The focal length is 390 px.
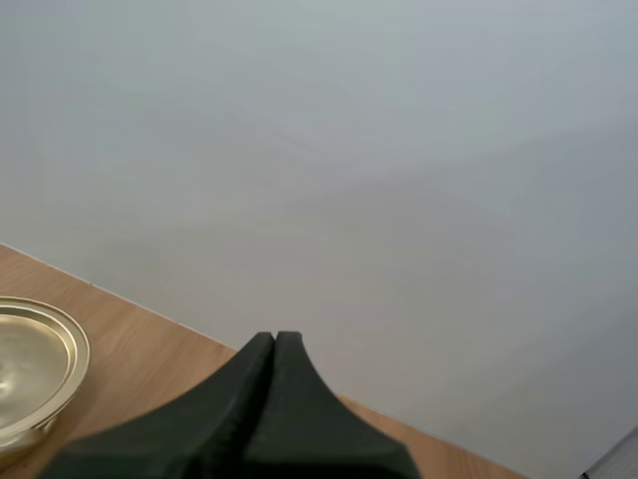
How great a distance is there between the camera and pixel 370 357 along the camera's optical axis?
0.519 metres

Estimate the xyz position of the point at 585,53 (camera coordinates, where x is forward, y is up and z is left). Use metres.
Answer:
(0.338, 0.168, -0.234)

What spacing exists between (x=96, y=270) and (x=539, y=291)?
0.580 metres

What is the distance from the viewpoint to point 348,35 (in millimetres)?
364

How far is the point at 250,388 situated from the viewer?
0.080 metres

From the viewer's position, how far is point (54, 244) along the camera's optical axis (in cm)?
54.1

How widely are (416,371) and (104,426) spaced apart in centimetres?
37.2

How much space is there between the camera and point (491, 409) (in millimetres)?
518

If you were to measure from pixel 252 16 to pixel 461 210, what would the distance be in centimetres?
28.8

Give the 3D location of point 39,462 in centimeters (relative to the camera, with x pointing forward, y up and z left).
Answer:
(35.1, -20.1, 25.9)

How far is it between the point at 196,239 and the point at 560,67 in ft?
1.415

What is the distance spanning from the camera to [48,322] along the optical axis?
1.301ft

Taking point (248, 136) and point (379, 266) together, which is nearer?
point (248, 136)

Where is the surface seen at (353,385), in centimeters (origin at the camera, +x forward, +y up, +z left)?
(54.5, -20.1, -4.5)

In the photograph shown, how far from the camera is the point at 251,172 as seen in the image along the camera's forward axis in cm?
44.1

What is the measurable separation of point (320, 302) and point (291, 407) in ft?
1.409

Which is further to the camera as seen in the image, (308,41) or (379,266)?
(379,266)

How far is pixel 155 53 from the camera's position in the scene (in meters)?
0.405

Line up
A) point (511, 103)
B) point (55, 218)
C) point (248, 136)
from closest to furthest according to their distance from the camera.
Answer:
point (511, 103) → point (248, 136) → point (55, 218)

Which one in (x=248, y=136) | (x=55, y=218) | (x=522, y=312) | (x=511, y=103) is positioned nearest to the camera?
(x=511, y=103)

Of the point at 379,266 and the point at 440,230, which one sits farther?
the point at 379,266

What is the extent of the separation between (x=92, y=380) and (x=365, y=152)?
15.71 inches

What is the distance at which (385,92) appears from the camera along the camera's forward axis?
0.380 meters
